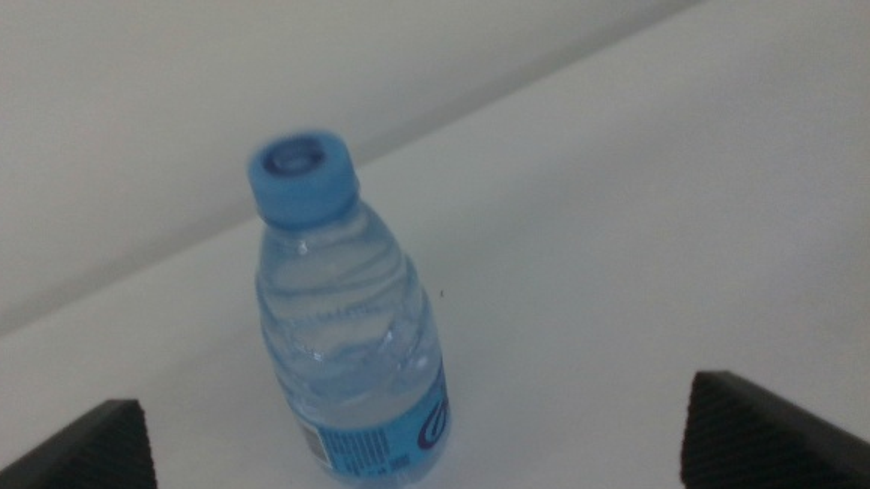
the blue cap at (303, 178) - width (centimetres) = 3
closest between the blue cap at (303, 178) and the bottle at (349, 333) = blue cap
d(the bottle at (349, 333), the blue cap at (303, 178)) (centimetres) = 6
